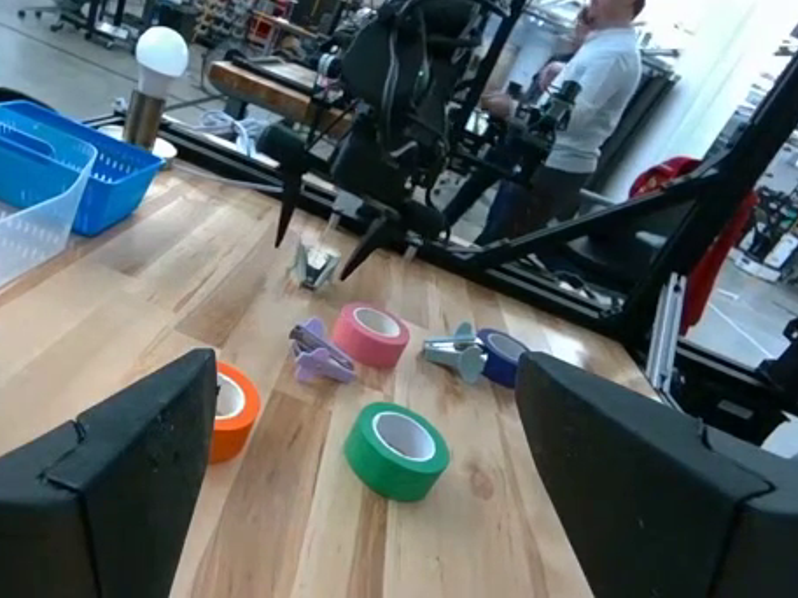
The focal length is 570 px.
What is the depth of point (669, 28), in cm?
397.1
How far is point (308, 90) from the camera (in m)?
1.99
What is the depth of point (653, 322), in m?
0.75
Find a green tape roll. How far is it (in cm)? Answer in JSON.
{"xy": [396, 451], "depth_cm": 34.1}
